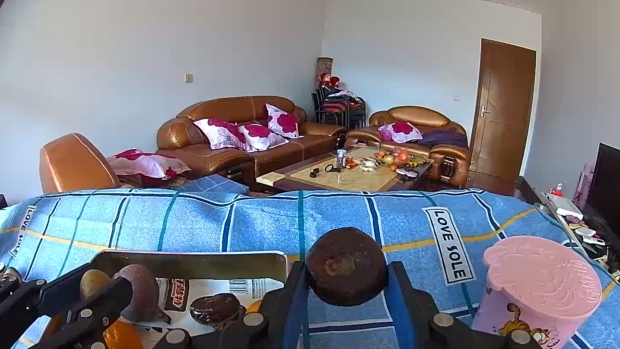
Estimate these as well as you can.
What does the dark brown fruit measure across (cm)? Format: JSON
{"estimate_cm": 3.4}
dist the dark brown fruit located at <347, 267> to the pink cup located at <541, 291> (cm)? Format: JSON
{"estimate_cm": 13.3}
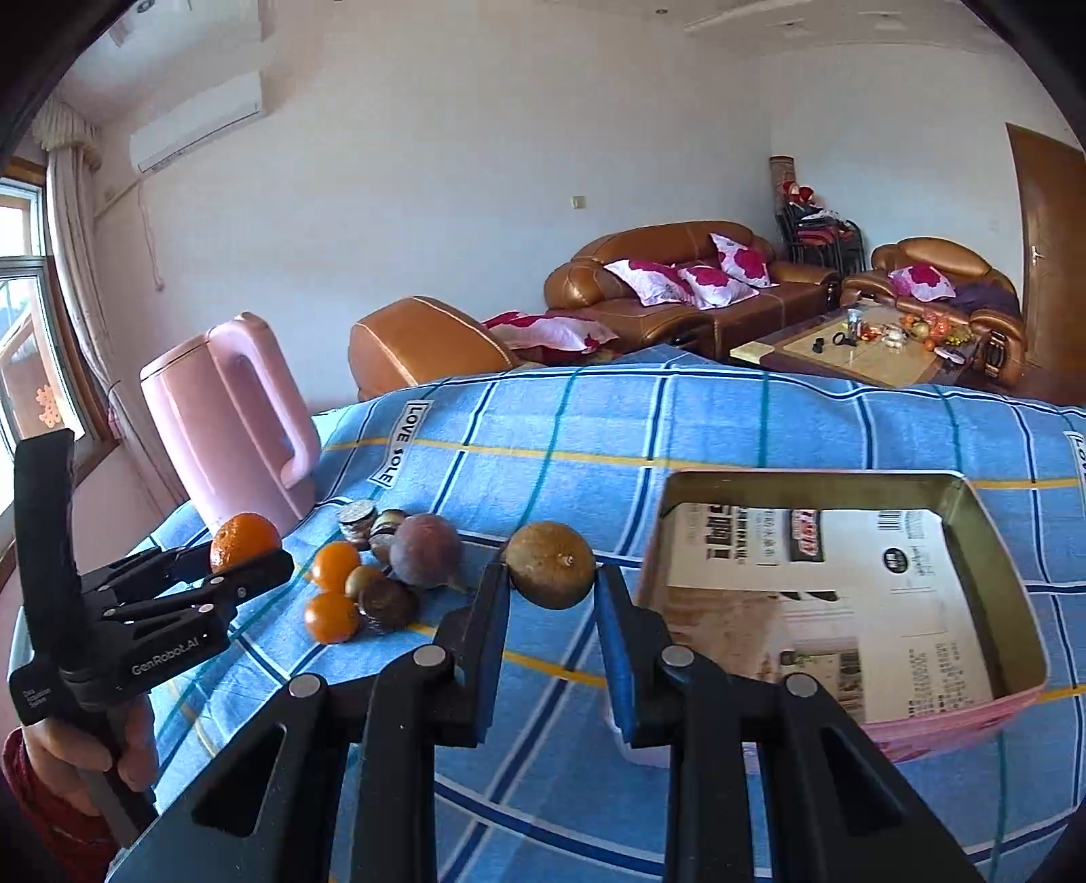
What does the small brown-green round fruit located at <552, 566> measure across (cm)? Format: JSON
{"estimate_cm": 2.9}
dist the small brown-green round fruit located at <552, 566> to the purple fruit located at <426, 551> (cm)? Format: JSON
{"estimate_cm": 14.0}
